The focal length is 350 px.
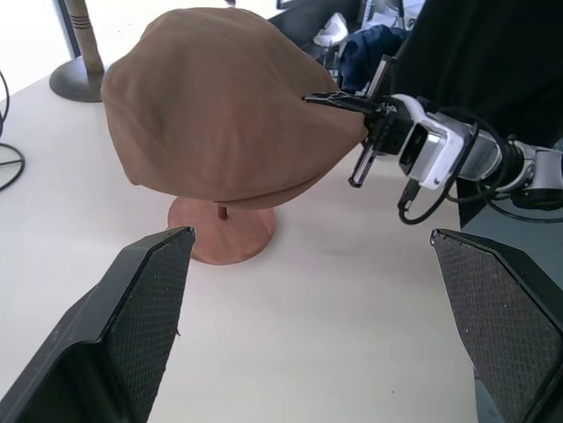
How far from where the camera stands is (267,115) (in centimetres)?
26.8

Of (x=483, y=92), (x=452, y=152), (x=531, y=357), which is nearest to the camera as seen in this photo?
(x=531, y=357)

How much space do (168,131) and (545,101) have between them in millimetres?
636

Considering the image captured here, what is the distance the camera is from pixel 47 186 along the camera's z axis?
0.464m

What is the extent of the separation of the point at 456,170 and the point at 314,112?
0.160 metres

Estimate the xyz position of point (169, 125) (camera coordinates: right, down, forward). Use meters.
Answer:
(-0.084, -0.066, 0.261)

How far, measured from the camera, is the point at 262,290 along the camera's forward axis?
0.394 metres

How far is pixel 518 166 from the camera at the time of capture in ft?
1.275

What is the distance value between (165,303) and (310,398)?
288mm

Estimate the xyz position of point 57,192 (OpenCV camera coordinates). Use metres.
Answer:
(-0.297, -0.027, 0.459)

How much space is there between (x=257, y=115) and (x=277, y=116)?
0.055ft

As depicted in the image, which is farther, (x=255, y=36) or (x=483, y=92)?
(x=483, y=92)

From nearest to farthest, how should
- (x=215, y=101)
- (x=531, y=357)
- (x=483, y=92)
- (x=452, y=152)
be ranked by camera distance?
(x=531, y=357) < (x=215, y=101) < (x=452, y=152) < (x=483, y=92)

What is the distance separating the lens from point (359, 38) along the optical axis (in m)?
1.178

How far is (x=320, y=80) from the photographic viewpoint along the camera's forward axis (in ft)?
1.034

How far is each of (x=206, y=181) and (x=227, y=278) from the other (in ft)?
0.536

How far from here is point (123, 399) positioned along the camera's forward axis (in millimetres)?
64

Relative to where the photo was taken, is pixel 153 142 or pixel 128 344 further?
pixel 153 142

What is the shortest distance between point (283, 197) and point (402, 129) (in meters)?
0.129

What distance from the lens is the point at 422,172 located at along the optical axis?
1.100 ft

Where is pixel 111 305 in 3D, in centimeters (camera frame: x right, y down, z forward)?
(-3.1, 1.7, 6.3)

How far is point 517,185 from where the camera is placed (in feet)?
1.300
